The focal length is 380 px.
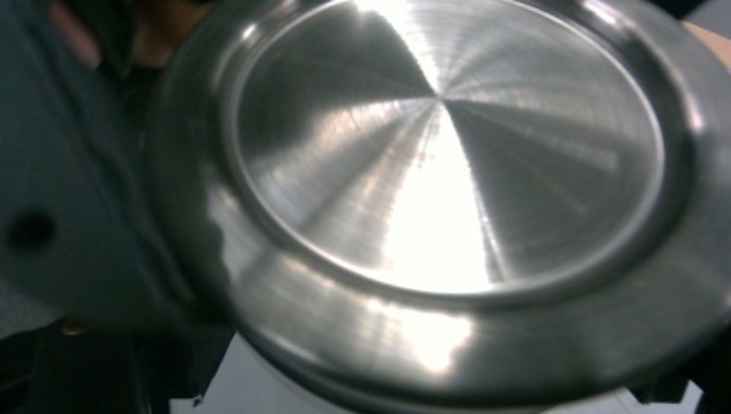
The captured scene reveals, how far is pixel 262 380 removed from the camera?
0.195 metres

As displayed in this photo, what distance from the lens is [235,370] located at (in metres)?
0.198

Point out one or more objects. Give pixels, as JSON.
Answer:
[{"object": "lid", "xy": [449, 173]}]

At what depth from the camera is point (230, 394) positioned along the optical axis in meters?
0.192

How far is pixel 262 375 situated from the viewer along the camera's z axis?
196mm
